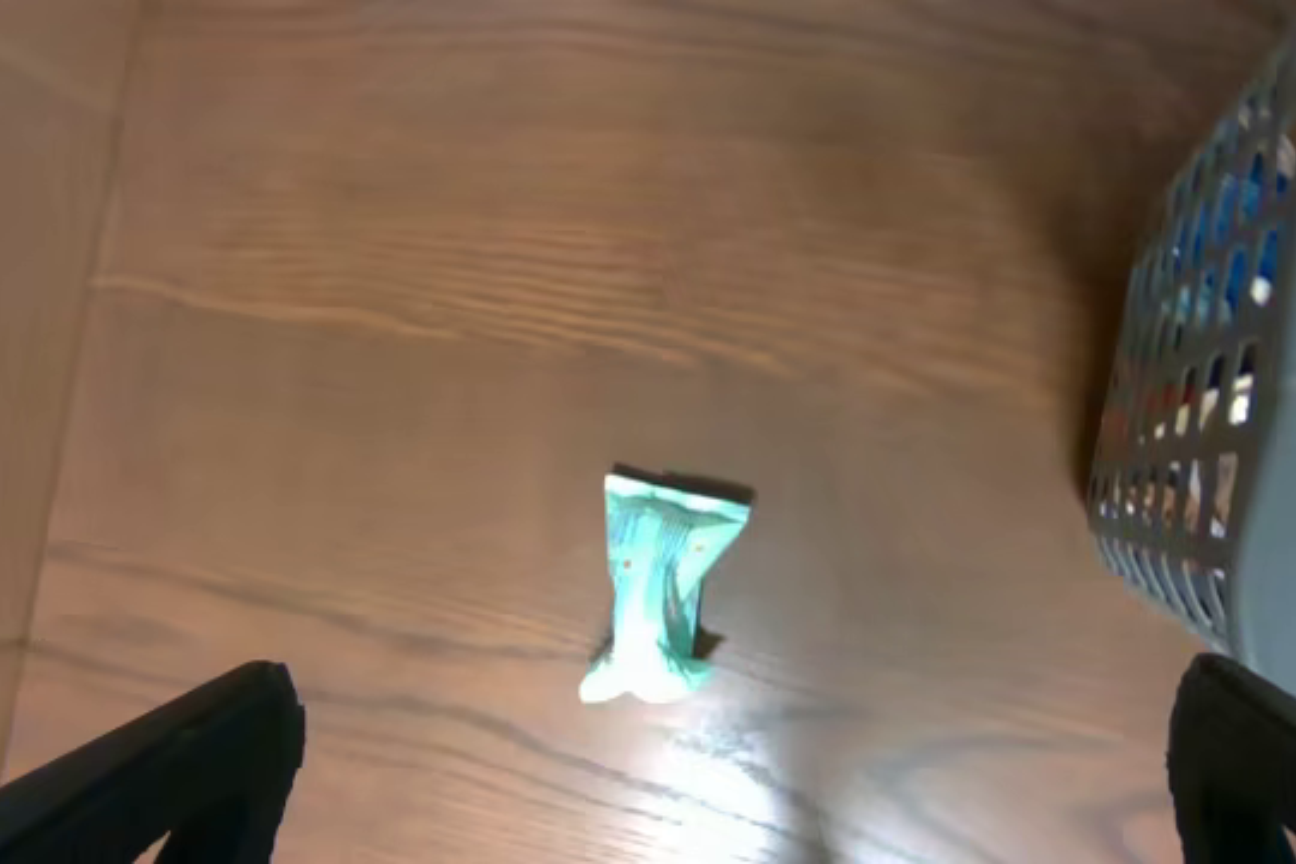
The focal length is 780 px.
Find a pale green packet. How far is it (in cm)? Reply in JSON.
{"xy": [675, 526], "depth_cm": 44.1}
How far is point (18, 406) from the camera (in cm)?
52.7
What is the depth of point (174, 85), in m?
0.575
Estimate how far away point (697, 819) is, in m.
0.457
